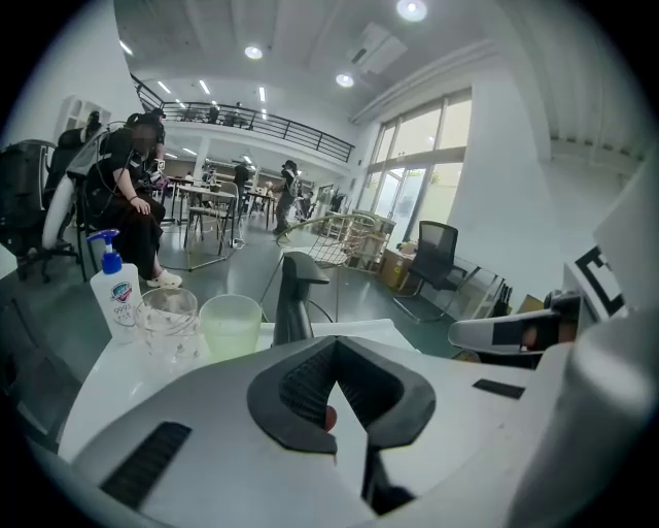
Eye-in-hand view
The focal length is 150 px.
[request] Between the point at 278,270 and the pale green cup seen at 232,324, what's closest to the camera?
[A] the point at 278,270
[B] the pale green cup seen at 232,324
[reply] [B]
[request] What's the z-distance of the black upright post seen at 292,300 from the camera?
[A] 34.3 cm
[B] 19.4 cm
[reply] [B]
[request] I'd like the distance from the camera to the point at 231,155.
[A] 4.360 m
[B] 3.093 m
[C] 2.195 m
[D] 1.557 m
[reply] [A]
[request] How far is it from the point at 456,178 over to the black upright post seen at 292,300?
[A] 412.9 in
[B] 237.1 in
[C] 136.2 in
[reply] [C]
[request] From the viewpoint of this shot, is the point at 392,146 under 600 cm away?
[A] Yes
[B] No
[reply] [A]
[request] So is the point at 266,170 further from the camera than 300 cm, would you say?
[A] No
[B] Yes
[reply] [B]
